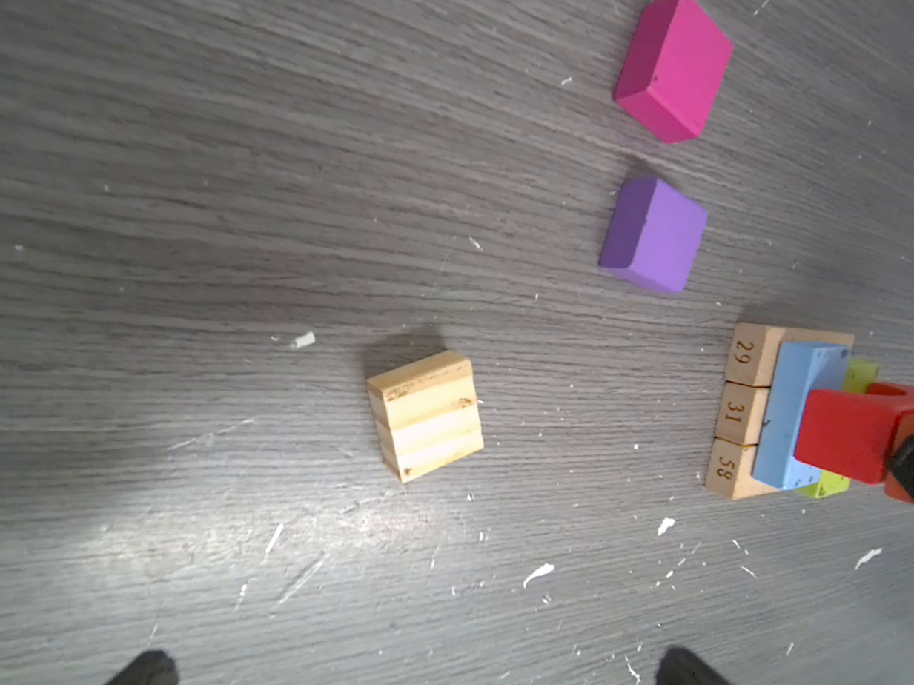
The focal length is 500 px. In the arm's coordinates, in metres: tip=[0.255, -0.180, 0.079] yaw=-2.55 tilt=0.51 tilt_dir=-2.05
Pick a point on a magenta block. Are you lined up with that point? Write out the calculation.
Magenta block: pixel (681, 50)
Going straight down, the gripper lands at: (306, 521)
Offset right in the image ≈ 0.123 m
Offset up in the image ≈ 0.136 m
Image right, in the arm's axes = (cos(yaw), sin(yaw)) = (cos(-2.55), sin(-2.55)) = (-0.830, -0.558)
Image up, in the arm's axes = (-sin(yaw), cos(yaw)) = (0.558, -0.830)
Move = offset right × image right + offset up × image up = 0.123 × (-0.830, -0.558) + 0.136 × (0.558, -0.830) = (-0.026, -0.182) m
Target = tip + move = (0.255, -0.180) + (-0.026, -0.182) = (0.229, -0.362) m
Distance to move = √((-0.026)² + (-0.182)²) = 0.184 m
Lined up (within 0.02 m)? 0.184 ≥ 0.02, so no
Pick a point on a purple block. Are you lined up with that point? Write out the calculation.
Purple block: pixel (656, 223)
Going straight down, the gripper lands at: (306, 521)
Offset right in the image ≈ 0.121 m
Offset up in the image ≈ 0.086 m
Image right, in the arm's axes = (cos(yaw), sin(yaw)) = (cos(-2.55), sin(-2.55)) = (-0.830, -0.558)
Image up, in the arm's axes = (-sin(yaw), cos(yaw)) = (0.558, -0.830)
Move = offset right × image right + offset up × image up = 0.121 × (-0.830, -0.558) + 0.086 × (0.558, -0.830) = (-0.052, -0.139) m
Target = tip + move = (0.255, -0.180) + (-0.052, -0.139) = (0.203, -0.319) m
Distance to move = √((-0.052)² + (-0.139)²) = 0.148 m
Lined up (within 0.02 m)? 0.148 ≥ 0.02, so no
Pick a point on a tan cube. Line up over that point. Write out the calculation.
Tan cube: pixel (419, 396)
Going straight down, the gripper lands at: (306, 521)
Offset right in the image ≈ 0.031 m
Offset up in the image ≈ 0.038 m
Image right, in the arm's axes = (cos(yaw), sin(yaw)) = (cos(-2.55), sin(-2.55)) = (-0.830, -0.558)
Image up, in the arm's axes = (-sin(yaw), cos(yaw)) = (0.558, -0.830)
Move = offset right × image right + offset up × image up = 0.031 × (-0.830, -0.558) + 0.038 × (0.558, -0.830) = (-0.005, -0.049) m
Target = tip + move = (0.255, -0.180) + (-0.005, -0.049) = (0.250, -0.229) m
Distance to move = √((-0.005)² + (-0.049)²) = 0.049 m
Lined up to begin with (within 0.02 m)? 0.049 ≥ 0.02, so no
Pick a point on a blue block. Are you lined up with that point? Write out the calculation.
Blue block: pixel (809, 362)
Going straight down, the gripper lands at: (306, 521)
Offset right in the image ≈ 0.208 m
Offset up in the image ≈ 0.036 m
Image right, in the arm's axes = (cos(yaw), sin(yaw)) = (cos(-2.55), sin(-2.55)) = (-0.830, -0.558)
Image up, in the arm's axes = (-sin(yaw), cos(yaw)) = (0.558, -0.830)
Move = offset right × image right + offset up × image up = 0.208 × (-0.830, -0.558) + 0.036 × (0.558, -0.830) = (-0.153, -0.146) m
Target = tip + move = (0.255, -0.180) + (-0.153, -0.146) = (0.102, -0.326) m
Distance to move = √((-0.153)² + (-0.146)²) = 0.211 m
Lined up (within 0.02 m)? 0.211 ≥ 0.02, so no
